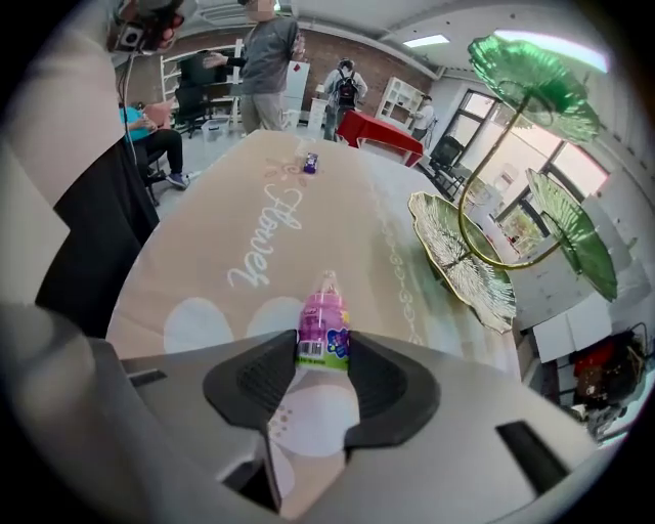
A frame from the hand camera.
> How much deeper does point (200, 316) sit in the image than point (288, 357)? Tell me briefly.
Point (200, 316) is 2.1 cm farther back.
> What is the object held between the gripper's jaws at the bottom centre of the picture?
It's a small plastic bottle with a printed label.
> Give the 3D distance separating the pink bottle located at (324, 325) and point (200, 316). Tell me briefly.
Around 10.4 cm, point to point.
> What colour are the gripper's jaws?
The gripper's jaws are black.
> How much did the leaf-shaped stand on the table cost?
I can't tell what the leaf-shaped stand cost from the photo.
